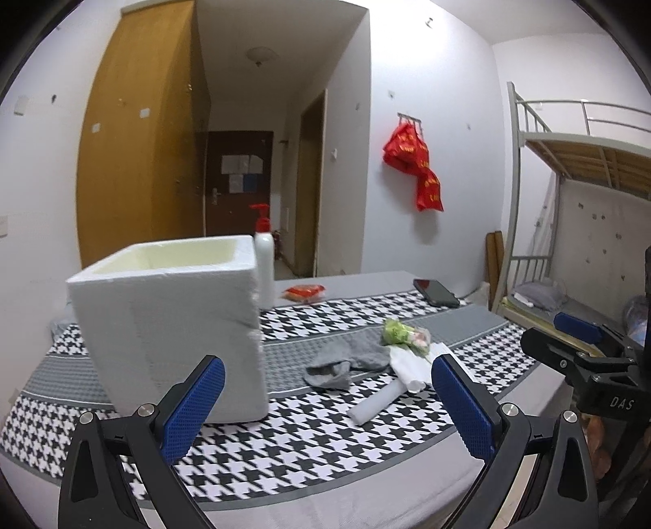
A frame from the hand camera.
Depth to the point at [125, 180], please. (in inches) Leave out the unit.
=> 39.2
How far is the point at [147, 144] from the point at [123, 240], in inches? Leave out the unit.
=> 22.7
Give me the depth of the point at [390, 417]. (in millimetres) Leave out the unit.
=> 238
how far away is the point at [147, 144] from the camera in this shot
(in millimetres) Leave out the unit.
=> 982
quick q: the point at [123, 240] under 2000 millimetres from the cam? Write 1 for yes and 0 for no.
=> 1
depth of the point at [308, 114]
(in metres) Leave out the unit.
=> 2.346
